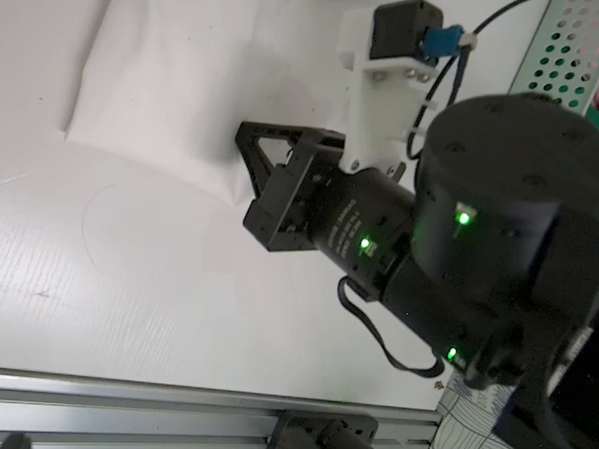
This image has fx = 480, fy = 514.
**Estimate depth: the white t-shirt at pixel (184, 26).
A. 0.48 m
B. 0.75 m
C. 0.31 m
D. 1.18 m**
C

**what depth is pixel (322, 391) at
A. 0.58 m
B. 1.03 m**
A

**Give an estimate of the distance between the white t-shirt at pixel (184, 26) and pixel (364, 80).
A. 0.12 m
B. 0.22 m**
A

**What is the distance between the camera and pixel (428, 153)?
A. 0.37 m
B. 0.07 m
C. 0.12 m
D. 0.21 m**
D

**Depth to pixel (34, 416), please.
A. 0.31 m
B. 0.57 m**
A

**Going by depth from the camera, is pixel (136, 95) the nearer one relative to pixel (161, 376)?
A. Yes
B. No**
A

